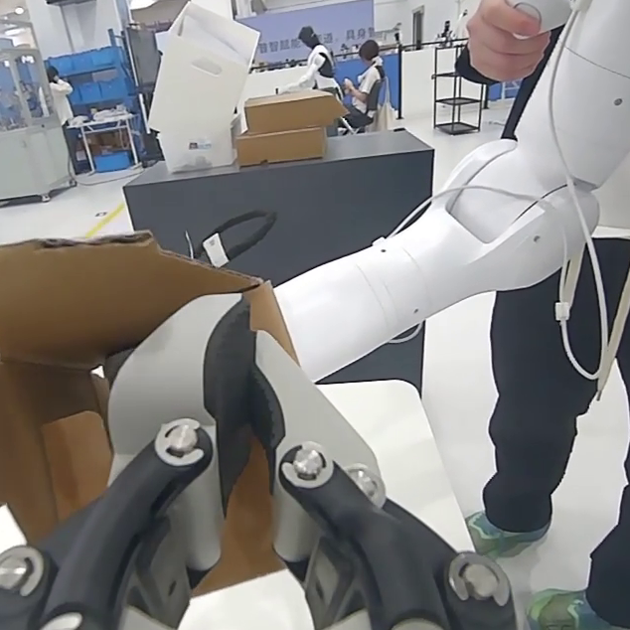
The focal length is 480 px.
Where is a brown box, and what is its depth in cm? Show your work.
Location: (288, 124)
Edges: (286, 93), (293, 160)
Size in pixels = √((293 - 286)² + (160 - 93)²) = 67 px
True size ≈ 15.1 cm
Distance = focal length × true size / size in pixels = 480 × 15.1 / 67 = 108.2 cm
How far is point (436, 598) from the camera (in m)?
0.068
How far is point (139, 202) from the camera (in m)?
1.169
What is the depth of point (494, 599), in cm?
6.9
